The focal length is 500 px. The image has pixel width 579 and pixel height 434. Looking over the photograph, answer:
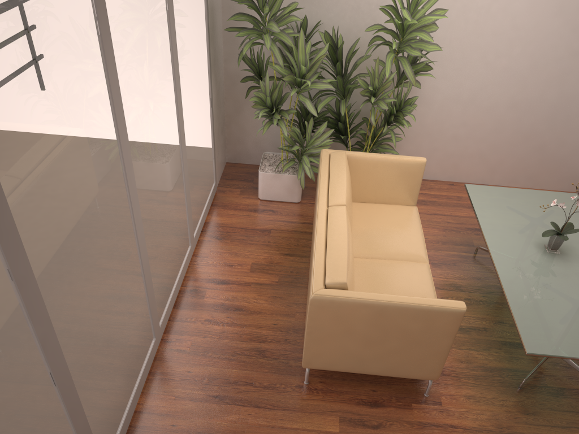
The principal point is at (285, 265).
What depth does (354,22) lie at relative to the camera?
447cm

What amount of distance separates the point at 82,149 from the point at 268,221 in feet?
8.84

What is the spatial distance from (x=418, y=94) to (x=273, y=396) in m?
3.28

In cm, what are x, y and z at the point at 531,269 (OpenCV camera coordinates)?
(166, 3, 339)

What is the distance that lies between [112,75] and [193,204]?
1868 millimetres

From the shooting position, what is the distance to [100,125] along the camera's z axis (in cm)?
220

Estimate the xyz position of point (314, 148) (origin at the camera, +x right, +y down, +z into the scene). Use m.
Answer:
(0.26, -1.05, 4.51)

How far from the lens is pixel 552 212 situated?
3.95m

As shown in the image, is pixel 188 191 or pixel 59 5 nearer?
pixel 59 5

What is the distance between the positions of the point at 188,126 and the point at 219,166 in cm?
140

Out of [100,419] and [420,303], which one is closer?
[100,419]

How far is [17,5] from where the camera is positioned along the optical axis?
5.02 ft

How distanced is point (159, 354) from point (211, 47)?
8.58 feet

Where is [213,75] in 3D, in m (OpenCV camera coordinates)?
(-0.64, -1.68, 4.41)

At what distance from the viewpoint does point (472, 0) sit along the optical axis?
4275mm

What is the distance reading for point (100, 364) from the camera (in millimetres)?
2450

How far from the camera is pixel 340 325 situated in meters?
2.87

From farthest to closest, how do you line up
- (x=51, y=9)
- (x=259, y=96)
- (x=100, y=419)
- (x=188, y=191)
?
(x=259, y=96) → (x=188, y=191) → (x=100, y=419) → (x=51, y=9)

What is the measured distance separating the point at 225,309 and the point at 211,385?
693mm

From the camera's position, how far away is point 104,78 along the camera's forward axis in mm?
2194

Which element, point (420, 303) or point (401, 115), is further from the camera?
point (401, 115)

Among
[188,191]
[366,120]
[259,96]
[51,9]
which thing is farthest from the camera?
[366,120]

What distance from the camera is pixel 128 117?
251cm
